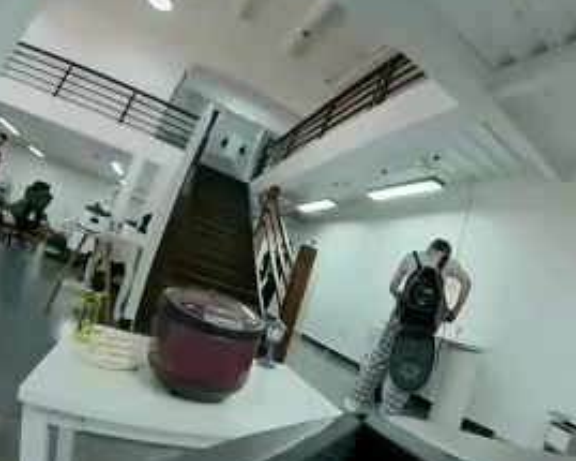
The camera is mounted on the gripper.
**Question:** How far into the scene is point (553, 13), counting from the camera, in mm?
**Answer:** 1267 mm, roughly.

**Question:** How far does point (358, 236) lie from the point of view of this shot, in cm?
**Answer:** Approximately 494.1 cm.

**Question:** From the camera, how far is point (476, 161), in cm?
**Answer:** 304.5 cm, roughly.

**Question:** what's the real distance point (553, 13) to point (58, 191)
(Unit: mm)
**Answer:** Just about 9053 mm.

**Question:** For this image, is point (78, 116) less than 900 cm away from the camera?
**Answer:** Yes

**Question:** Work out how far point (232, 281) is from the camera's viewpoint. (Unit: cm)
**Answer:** Somewhere near 420.1 cm.

